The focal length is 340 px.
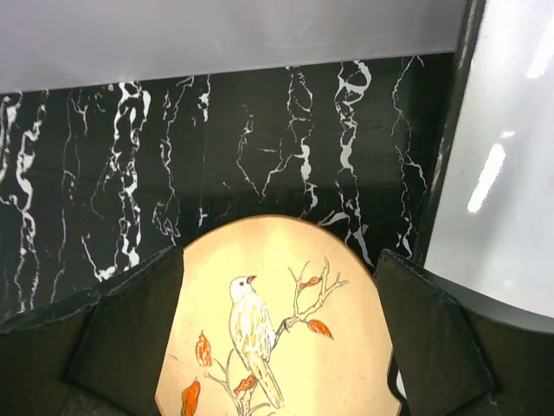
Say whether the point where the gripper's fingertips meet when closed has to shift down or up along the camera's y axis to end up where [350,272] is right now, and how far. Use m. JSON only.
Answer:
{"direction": "down", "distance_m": 0.024}

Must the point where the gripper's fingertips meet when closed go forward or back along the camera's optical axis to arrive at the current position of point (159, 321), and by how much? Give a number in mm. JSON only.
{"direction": "back", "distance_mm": 28}

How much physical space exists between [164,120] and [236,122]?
0.244 feet

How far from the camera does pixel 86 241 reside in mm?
335

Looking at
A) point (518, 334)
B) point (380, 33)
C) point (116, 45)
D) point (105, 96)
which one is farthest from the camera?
point (105, 96)

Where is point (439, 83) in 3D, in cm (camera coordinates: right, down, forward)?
(12.1, -9.7, 25.5)

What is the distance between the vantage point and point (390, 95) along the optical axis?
0.869ft

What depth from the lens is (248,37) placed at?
0.842 ft

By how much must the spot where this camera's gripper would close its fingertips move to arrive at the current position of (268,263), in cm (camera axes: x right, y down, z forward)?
(-0.7, 2.1, 12.0)

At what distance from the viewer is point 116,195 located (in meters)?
0.329

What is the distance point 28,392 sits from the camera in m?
0.061

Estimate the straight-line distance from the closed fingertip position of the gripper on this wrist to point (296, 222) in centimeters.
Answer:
10.4

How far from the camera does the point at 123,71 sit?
0.319 metres

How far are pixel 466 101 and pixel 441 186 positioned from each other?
0.035 metres

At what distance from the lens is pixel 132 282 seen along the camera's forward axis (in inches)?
4.03

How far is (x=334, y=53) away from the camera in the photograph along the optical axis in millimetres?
272

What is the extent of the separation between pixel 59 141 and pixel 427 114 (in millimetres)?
359

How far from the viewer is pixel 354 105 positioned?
272 mm

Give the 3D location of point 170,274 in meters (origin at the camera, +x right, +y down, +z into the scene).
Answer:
(-0.043, 0.024, 0.131)

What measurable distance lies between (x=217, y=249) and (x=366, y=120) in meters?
0.157

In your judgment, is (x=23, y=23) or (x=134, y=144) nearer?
(x=23, y=23)

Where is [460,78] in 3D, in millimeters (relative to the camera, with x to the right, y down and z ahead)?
(67, -49, 124)

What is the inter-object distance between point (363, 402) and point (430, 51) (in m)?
0.266

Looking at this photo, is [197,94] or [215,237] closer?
[215,237]

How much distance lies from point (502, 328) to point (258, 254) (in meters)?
0.214

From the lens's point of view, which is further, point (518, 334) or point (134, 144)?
point (134, 144)

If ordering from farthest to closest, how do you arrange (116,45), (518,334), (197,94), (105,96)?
(105,96) > (197,94) > (116,45) > (518,334)
